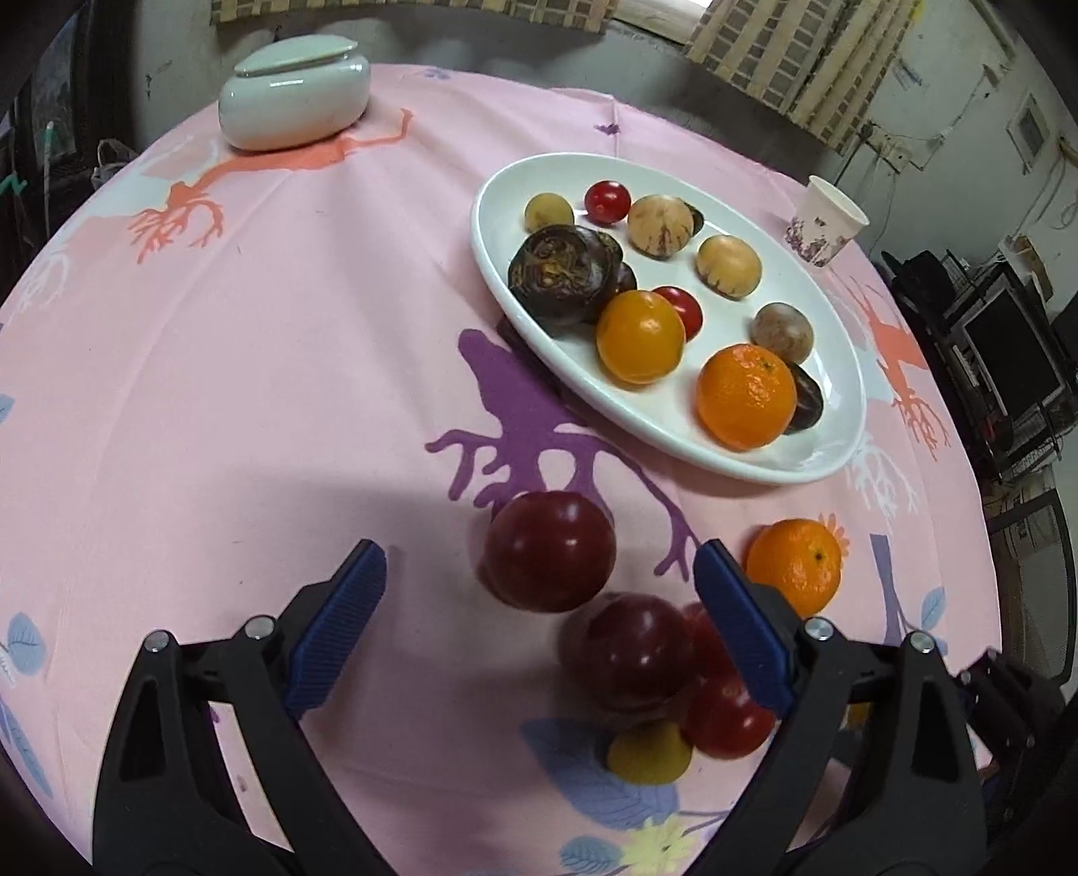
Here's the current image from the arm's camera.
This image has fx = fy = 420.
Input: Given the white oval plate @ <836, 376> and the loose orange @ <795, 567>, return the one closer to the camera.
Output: loose orange
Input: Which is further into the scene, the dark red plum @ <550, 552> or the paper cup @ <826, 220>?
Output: paper cup
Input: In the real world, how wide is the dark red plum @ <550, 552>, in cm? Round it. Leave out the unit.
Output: 4
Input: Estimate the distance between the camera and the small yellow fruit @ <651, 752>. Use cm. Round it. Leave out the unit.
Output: 10
